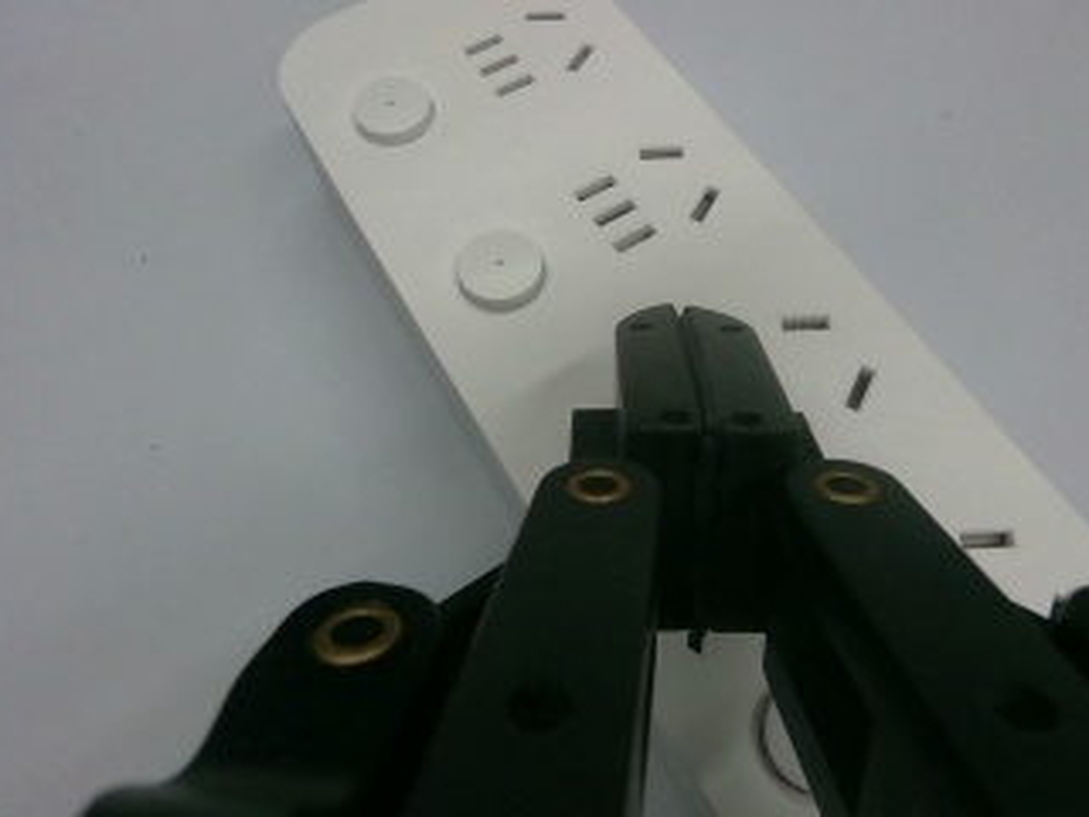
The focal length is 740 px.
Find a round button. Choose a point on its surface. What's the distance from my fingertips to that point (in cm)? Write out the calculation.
Where the fingertips would meet: at (692, 422), depth ≈ 11.2 cm
Round button: at (393, 103), depth ≈ 13.5 cm
Forward = object depth - fingertip depth = 13.5 - 11.2 = 2.3 cm
Right of the fingertips ≈ -5.3 cm
Down from the fingertips ≈ -5.8 cm
Total distance = sqrt(forward^2 + right^2 + down^2) = sqrt(2.3^2 + (-5.3)^2 + (-5.8)^2) = 8.2 cm
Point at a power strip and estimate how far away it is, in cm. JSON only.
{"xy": [559, 195], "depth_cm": 12.9}
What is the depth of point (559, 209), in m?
0.13
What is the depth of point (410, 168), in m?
0.13
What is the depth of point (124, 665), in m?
0.13
